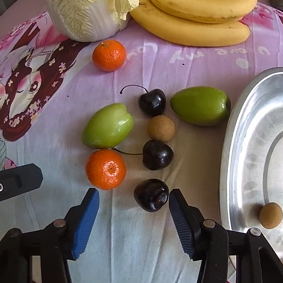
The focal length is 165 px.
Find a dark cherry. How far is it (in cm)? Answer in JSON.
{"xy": [151, 195], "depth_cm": 13.1}
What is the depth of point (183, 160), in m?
0.150
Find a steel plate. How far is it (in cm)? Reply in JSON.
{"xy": [245, 126], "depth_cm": 12.8}
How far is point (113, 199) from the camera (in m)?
0.157
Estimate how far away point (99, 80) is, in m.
0.189
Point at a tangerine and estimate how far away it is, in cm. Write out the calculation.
Pixel: (105, 169)
Opposite edges: (100, 149), (111, 189)
Span in pixels = √((111 − 100)² + (189 − 149)²) = 41 px
Real span ≈ 3.7 cm
Distance = focal length × real span ÷ span in pixels = 165 × 3.7 ÷ 41 = 14.9 cm
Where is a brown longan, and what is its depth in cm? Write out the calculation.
Pixel: (161, 128)
Opposite edges: (148, 124), (176, 131)
Span in pixels = √((176 − 148)² + (131 − 124)²) = 29 px
Real span ≈ 2.7 cm
Distance = focal length × real span ÷ span in pixels = 165 × 2.7 ÷ 29 = 15.4 cm
